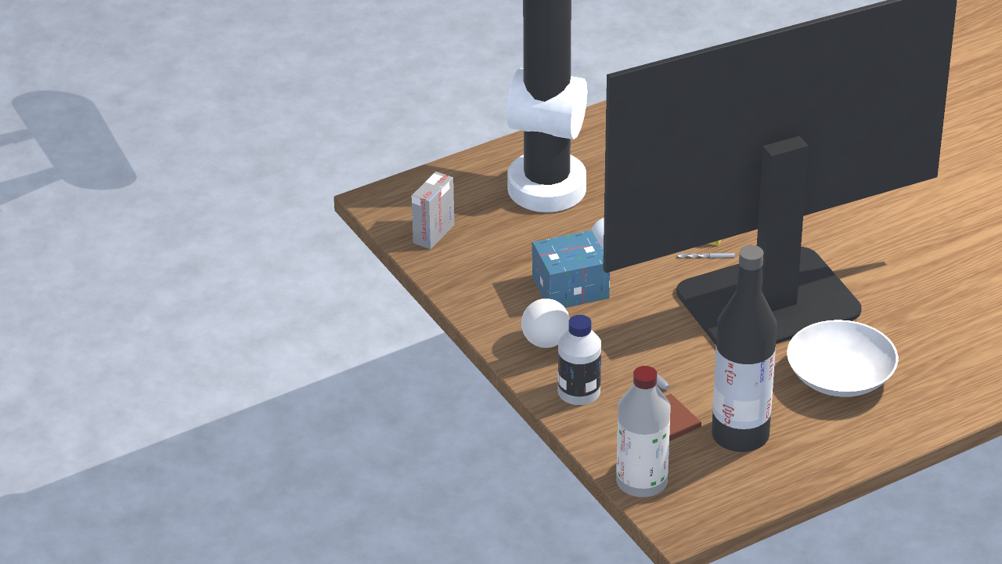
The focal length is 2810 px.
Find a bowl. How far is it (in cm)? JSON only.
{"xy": [842, 357], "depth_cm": 380.2}
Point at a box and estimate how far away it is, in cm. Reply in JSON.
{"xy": [571, 269], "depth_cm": 385.9}
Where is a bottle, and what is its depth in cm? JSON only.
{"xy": [643, 436], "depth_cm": 353.2}
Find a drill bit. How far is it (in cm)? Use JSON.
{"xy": [708, 255], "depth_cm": 397.8}
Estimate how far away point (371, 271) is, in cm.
508.4
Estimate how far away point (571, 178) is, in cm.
407.1
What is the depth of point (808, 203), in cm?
381.5
